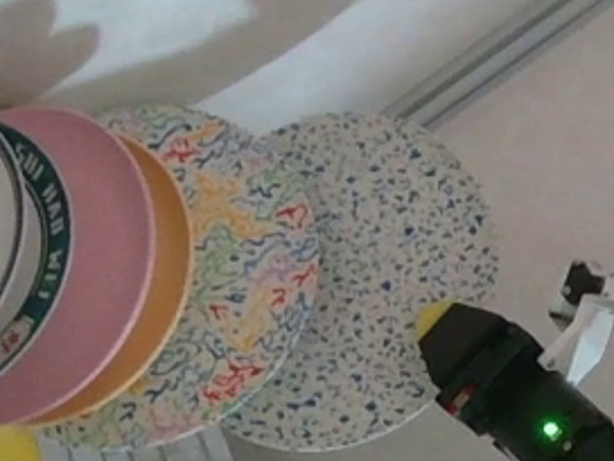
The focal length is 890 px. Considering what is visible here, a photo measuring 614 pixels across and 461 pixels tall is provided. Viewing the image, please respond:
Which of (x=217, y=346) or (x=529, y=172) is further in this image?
(x=529, y=172)

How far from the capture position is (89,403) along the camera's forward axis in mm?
537

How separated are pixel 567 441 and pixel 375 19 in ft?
1.273

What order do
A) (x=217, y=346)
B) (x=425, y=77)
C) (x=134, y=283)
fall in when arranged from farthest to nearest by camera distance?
1. (x=425, y=77)
2. (x=217, y=346)
3. (x=134, y=283)

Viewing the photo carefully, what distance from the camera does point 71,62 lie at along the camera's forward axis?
0.633 metres

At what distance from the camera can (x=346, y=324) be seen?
61.5cm

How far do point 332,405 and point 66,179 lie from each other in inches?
8.78

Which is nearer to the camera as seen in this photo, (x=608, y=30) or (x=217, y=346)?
(x=217, y=346)

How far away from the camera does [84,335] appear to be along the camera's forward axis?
50.7 centimetres

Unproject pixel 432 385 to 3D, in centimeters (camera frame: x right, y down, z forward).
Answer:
(8.1, 9.9, 56.7)

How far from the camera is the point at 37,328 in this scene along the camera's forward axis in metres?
0.486

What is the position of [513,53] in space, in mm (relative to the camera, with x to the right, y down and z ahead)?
(191, -164, 797)

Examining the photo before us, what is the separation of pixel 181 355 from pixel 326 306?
0.337 feet

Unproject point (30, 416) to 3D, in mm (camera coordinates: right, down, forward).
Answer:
(-152, 103, 517)

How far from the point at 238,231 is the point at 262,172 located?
1.90 inches

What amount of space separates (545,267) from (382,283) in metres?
0.221

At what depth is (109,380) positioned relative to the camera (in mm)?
533

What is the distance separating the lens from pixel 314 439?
586mm

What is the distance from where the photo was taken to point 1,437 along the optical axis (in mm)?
92

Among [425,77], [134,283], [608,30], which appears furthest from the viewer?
[425,77]

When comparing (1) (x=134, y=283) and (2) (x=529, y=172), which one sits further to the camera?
(2) (x=529, y=172)

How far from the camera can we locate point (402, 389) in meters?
0.577

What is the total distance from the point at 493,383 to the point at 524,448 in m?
0.041
